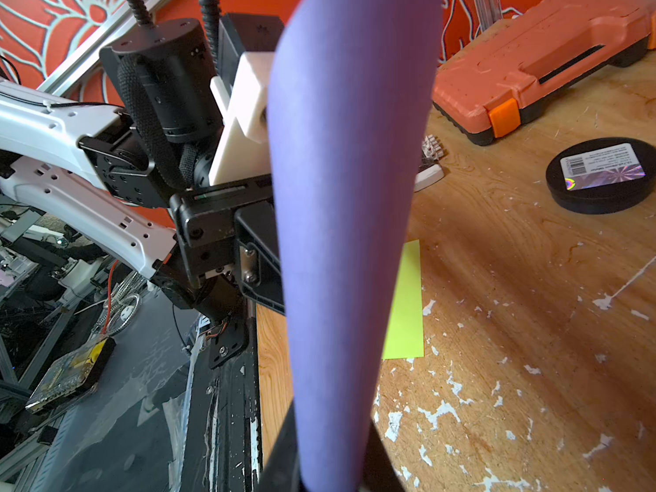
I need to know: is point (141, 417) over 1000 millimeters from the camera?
nope
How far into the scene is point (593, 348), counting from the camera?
Roughly 228 millimeters.
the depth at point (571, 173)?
It's 300 millimeters away.
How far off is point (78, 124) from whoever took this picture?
259 millimeters.
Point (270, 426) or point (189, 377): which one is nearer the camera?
Pretty sure it's point (270, 426).
